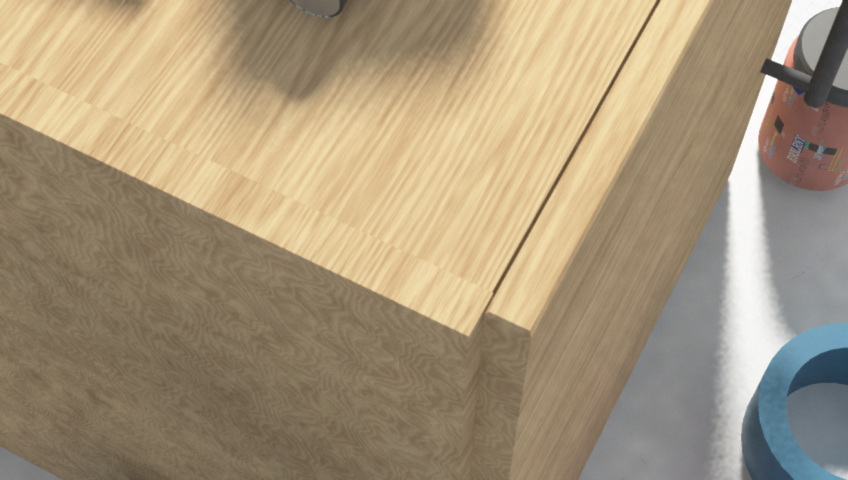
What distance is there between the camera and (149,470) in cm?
70.3

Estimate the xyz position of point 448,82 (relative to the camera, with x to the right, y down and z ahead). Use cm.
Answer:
(0.7, -4.6, 43.8)

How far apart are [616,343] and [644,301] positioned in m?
0.05

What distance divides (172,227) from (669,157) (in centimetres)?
18.7

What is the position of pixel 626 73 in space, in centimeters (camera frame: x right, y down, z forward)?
(5.9, -4.9, 43.9)

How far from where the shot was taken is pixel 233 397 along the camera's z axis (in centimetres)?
54.5

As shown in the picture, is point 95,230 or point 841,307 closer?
point 95,230

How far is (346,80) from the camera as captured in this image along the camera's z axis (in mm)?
438

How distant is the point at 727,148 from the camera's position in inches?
30.99

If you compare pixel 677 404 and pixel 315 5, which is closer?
pixel 315 5

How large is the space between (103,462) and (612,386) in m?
0.26

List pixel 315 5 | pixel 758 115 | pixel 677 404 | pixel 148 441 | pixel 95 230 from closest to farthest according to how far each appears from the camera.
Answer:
pixel 315 5 < pixel 95 230 < pixel 148 441 < pixel 677 404 < pixel 758 115

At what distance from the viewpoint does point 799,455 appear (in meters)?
0.78

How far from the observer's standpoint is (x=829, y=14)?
84.3 centimetres

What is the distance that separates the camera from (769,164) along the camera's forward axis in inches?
35.78

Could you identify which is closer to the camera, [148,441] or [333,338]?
[333,338]

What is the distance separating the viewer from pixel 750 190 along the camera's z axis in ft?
2.99

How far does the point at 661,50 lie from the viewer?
17.45 inches

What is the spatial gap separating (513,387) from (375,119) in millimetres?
87

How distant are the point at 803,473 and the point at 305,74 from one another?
0.44 meters

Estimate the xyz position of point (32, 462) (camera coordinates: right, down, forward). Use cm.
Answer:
(-21.4, 12.2, 82.3)

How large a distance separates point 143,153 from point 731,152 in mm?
476

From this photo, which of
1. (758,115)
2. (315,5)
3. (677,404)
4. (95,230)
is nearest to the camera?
(315,5)
